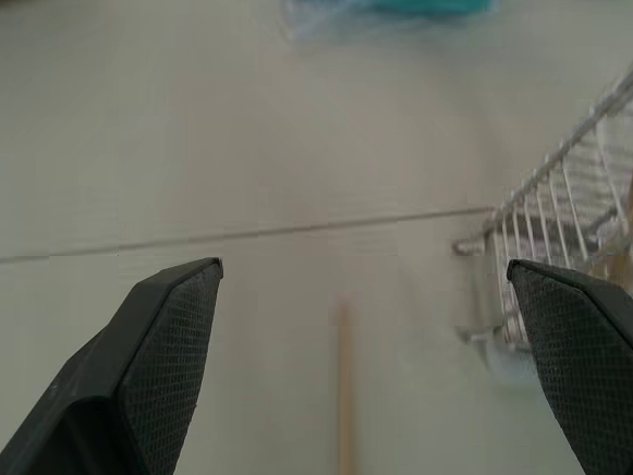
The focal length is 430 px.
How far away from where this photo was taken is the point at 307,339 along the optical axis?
0.212m

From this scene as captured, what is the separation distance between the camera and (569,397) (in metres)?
0.076

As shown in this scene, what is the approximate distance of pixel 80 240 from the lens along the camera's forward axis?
223 millimetres

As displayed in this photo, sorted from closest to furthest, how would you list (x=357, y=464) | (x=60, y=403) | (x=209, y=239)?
(x=60, y=403)
(x=357, y=464)
(x=209, y=239)

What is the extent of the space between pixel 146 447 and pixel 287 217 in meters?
0.192

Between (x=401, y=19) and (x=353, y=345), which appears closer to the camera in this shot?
(x=353, y=345)

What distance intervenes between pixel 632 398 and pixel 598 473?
0.016 m

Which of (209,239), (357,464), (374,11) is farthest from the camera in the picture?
(374,11)

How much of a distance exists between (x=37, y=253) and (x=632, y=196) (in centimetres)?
27.0

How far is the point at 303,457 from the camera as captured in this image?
182 millimetres

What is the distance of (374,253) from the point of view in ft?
0.812

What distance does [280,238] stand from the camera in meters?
0.243

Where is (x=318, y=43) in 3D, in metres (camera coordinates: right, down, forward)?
(0.002, -0.154, 0.342)

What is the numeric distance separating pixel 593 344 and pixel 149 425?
0.071 metres

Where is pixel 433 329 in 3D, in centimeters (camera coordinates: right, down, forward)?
(6.1, 4.9, 22.7)

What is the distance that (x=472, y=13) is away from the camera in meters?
0.396

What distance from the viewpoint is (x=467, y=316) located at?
23.5cm

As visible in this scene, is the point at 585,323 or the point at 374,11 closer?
the point at 585,323

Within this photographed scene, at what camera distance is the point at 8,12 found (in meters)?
0.305

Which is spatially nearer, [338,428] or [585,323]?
[585,323]

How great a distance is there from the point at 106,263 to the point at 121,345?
0.567ft

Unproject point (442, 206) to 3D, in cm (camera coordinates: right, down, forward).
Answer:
(8.0, -2.0, 27.4)

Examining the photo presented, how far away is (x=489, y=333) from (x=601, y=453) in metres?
0.172
